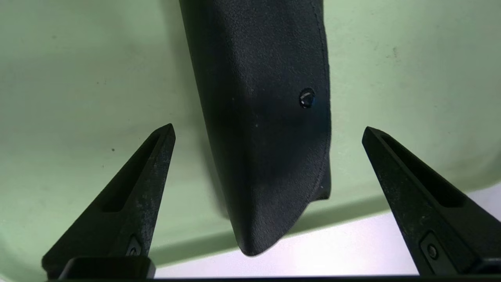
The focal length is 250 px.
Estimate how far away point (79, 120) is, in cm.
14.0
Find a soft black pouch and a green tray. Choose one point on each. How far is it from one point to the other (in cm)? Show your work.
Soft black pouch: at (258, 43), depth ≈ 10.8 cm
Green tray: at (98, 79), depth ≈ 13.4 cm
Difference across the image ≈ 8.5 cm
Depth difference = 13.4 − 10.8 = 2.6 cm
Straight-line distance = √(difference across the image² + depth difference²) = √(8.5² + 2.6²) = 8.9 cm
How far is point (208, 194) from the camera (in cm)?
17.1
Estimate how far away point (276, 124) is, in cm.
12.2
